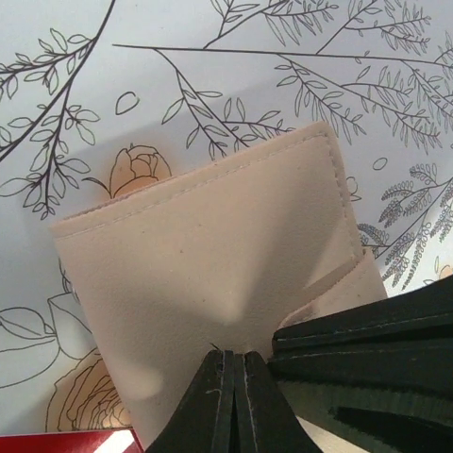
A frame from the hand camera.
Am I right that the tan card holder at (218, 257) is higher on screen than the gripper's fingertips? Yes.
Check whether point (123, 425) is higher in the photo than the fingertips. No.
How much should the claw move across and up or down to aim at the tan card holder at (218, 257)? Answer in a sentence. That's 0.004 meters to the left and 0.025 meters up.
